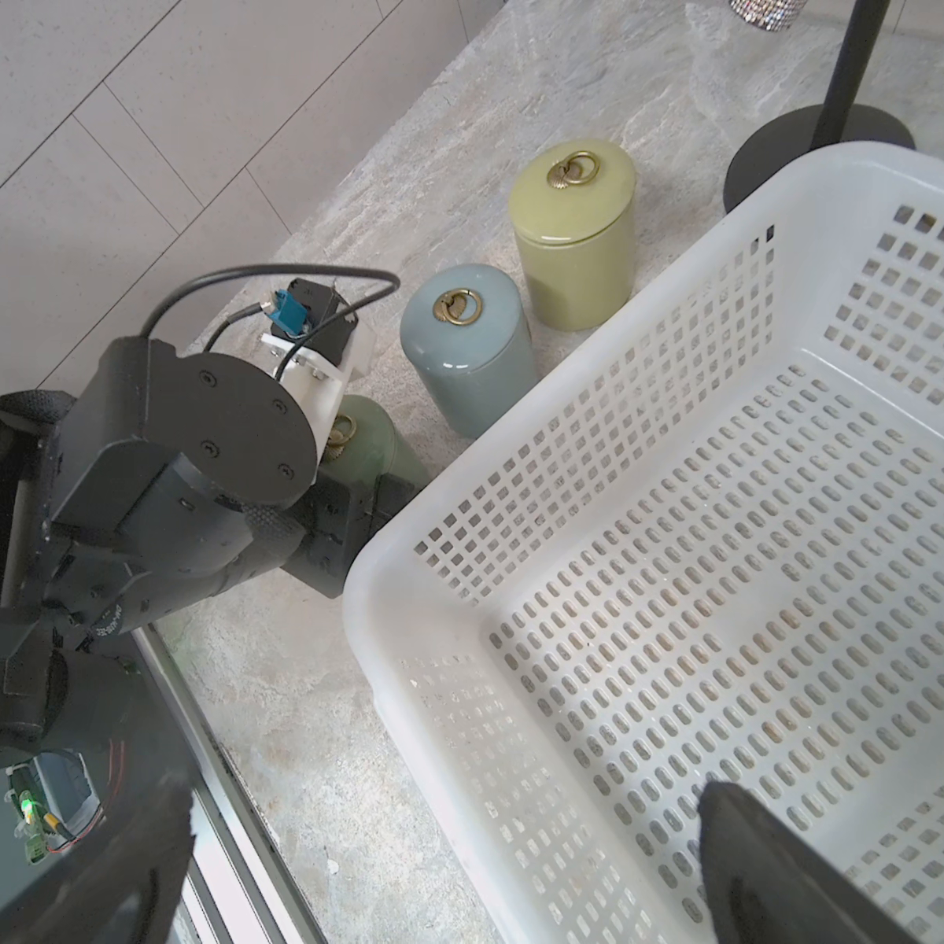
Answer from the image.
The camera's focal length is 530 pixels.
If an object sitting exactly at the photo's centre swapped places with the white basket at [818, 555], which way would that object move, left or right?

Right

Sliding the white basket at [818, 555] straight sideways out of the frame, which way is the shorter trip, right or left?

Right

